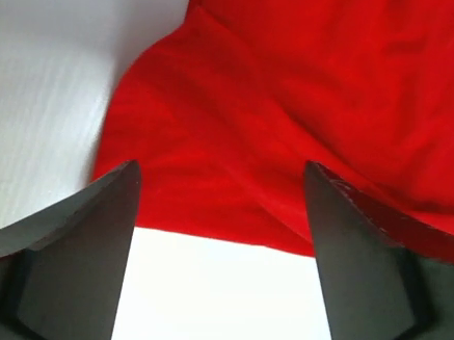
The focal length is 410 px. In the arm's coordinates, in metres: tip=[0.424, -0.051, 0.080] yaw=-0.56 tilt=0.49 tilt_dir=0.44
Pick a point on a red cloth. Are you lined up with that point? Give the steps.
Red cloth: pixel (366, 34)
Going straight down, the gripper lands at: (187, 102)
Offset right in the image ≈ 0.092 m
Offset up in the image ≈ 0.028 m
Image right, in the arm's axes = (cos(yaw), sin(yaw)) = (cos(-0.56), sin(-0.56)) = (0.847, -0.531)
Image up, in the arm's axes = (-sin(yaw), cos(yaw)) = (0.531, 0.847)
Move = offset right * image right + offset up * image up = 0.092 * (0.847, -0.531) + 0.028 * (0.531, 0.847) = (0.093, -0.025) m
New position = tip + move = (0.424, -0.051) + (0.093, -0.025) = (0.517, -0.076) m
Length of the move = sqrt(0.093^2 + (-0.025)^2) = 0.096 m
Lined up (within 0.02 m)? 0.096 >= 0.02, so no
